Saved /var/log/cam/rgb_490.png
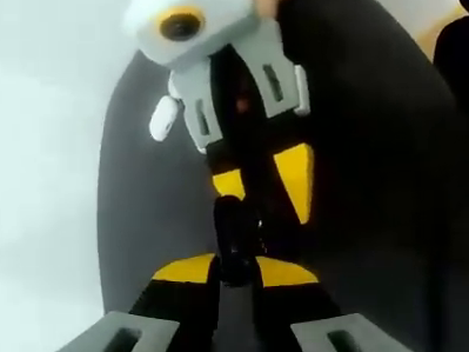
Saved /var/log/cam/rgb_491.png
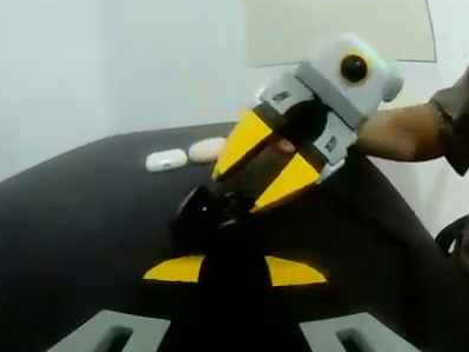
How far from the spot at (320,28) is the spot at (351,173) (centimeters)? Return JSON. {"value_cm": 50}
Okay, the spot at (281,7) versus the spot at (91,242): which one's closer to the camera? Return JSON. {"value": "spot at (91,242)"}
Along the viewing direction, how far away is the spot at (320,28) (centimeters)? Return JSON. {"value_cm": 55}
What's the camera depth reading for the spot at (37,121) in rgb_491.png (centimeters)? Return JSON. {"value_cm": 49}
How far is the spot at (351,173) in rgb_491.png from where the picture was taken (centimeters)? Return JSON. {"value_cm": 25}
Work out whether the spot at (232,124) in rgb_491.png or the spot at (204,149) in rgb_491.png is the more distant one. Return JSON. {"value": "spot at (232,124) in rgb_491.png"}
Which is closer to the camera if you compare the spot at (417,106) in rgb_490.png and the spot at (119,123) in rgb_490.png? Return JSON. {"value": "spot at (417,106) in rgb_490.png"}
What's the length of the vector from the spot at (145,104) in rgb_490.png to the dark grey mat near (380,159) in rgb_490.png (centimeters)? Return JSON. {"value_cm": 41}
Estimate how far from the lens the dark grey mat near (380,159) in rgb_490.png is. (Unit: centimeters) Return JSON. {"value_cm": 13}
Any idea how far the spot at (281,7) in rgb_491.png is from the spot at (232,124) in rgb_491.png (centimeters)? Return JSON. {"value_cm": 35}
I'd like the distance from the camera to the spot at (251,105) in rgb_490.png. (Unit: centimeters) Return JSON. {"value_cm": 17}
